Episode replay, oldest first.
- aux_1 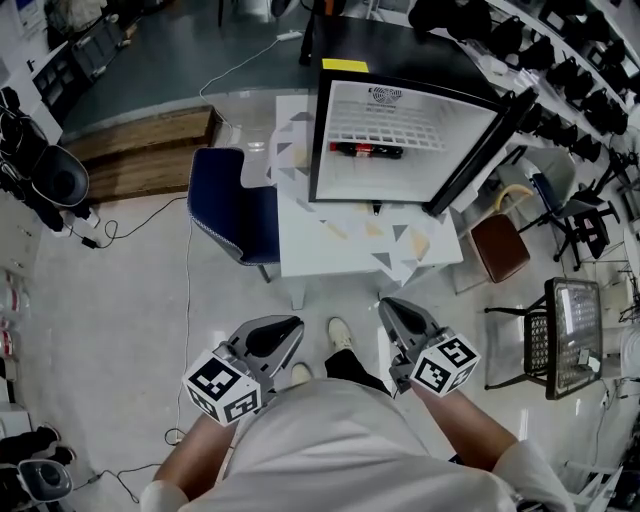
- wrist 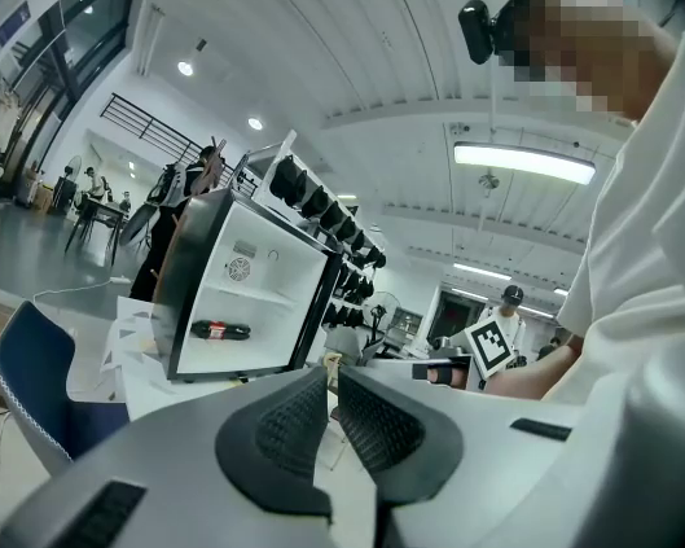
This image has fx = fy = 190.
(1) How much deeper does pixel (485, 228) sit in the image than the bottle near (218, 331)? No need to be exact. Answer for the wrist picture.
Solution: Along the viewing axis, pixel (485, 228) lies beyond the bottle near (218, 331) by 2.0 meters.
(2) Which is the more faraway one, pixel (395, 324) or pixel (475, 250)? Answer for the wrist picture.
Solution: Comparing how far pixel (395, 324) and pixel (475, 250) are from the camera, the farther is pixel (395, 324).
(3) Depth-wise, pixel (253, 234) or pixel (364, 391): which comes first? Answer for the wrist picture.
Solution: Of pixel (253, 234) and pixel (364, 391), the shallower in depth is pixel (364, 391).
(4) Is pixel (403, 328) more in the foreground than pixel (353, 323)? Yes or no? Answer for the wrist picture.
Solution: No.
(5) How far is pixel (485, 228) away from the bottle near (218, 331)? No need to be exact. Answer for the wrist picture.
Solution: Going straight from pixel (485, 228) to the bottle near (218, 331) covers 3.3 meters.
